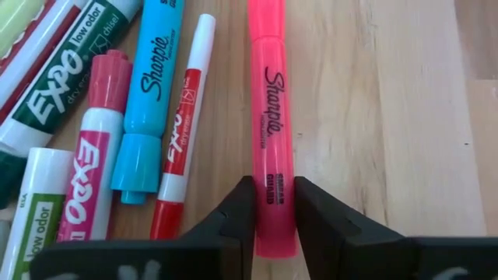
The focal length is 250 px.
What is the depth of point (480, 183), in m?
0.12
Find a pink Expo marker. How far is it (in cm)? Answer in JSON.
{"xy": [97, 147], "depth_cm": 10.1}
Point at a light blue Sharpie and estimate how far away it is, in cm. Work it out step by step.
Pixel: (152, 92)
Opposite edges: (128, 98), (168, 104)
Apparent span = √((168 − 128)² + (104 − 98)²) = 40 px
Actual span ≈ 1.6 cm
Depth = focal length × actual span / apparent span = 250 × 1.6 / 40 = 10.0 cm
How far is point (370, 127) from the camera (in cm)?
12.1
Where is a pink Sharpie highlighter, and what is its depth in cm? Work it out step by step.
Pixel: (271, 117)
Opposite edges: (252, 129), (291, 128)
Apparent span = √((291 − 252)² + (129 − 128)²) = 39 px
Actual span ≈ 1.6 cm
Depth = focal length × actual span / apparent span = 250 × 1.6 / 39 = 10.3 cm
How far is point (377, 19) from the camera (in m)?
0.13
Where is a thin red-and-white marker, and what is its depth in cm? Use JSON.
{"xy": [183, 124], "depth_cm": 11.0}
